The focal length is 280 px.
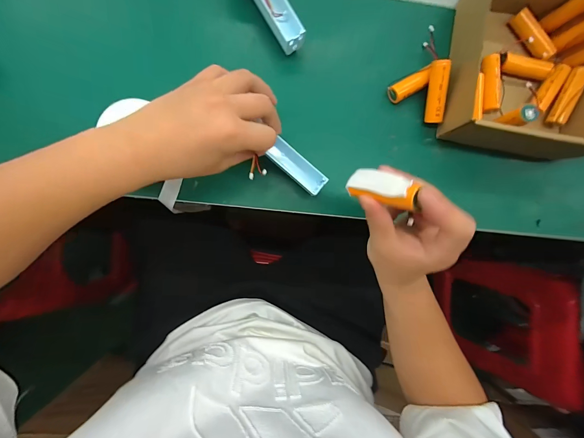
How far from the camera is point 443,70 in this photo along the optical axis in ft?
1.100

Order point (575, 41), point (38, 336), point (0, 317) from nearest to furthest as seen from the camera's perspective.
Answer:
point (575, 41), point (0, 317), point (38, 336)

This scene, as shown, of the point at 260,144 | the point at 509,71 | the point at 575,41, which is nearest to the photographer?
the point at 260,144

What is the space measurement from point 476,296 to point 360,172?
126.9 cm

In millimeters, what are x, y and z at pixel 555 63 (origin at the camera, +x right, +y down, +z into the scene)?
(362, -213, 380)

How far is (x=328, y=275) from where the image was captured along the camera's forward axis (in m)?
0.531

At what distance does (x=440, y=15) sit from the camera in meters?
0.382

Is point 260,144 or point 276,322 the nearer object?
point 260,144

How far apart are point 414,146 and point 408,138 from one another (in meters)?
0.013

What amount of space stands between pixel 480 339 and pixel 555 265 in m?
0.725

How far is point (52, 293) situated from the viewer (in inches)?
27.83

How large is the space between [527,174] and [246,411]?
488 mm

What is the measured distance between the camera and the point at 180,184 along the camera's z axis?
350 mm

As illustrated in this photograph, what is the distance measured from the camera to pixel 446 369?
0.330 meters

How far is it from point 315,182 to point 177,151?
15.7 centimetres

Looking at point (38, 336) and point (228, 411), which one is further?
point (38, 336)

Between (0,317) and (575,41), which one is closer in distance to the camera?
(575,41)

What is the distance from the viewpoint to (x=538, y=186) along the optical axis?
0.403m

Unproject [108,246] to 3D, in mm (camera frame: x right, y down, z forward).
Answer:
(-561, 84, 850)

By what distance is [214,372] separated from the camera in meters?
0.310

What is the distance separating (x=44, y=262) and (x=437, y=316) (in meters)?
0.830

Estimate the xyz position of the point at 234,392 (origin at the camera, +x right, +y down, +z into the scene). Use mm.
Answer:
(-64, 194, 310)

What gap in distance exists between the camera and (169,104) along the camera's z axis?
9.44 inches
